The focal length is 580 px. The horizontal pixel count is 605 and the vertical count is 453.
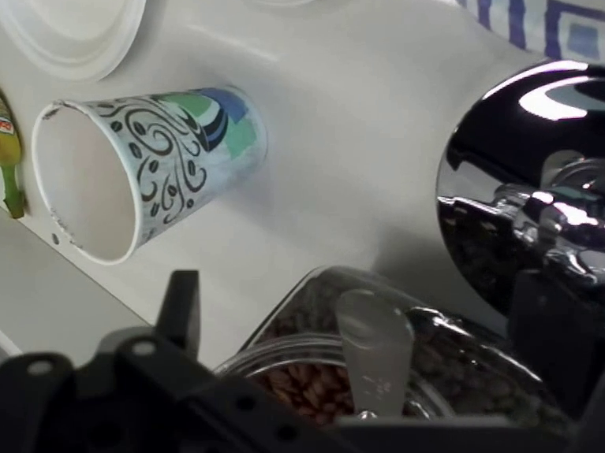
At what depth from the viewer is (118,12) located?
1.260 ft

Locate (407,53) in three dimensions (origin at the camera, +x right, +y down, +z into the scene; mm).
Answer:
(49, -82, 281)

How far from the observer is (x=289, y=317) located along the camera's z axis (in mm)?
255

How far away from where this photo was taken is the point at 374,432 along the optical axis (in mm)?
95

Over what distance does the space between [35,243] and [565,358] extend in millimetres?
545

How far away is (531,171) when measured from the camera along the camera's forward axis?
0.25 m

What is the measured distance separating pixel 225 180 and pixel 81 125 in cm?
8.3

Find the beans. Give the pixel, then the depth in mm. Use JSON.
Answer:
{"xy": [302, 392], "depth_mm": 259}

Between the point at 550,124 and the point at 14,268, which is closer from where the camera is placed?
the point at 550,124

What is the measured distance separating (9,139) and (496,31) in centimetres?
44.9

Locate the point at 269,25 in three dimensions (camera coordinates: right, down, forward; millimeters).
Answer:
(-19, -111, 321)

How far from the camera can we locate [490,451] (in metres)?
0.09

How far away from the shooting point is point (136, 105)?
0.935 feet

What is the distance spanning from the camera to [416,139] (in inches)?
11.57

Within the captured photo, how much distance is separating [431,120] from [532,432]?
20.8 centimetres

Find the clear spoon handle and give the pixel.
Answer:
(378, 347)

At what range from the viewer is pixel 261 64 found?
333mm

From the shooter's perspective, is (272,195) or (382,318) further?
(272,195)
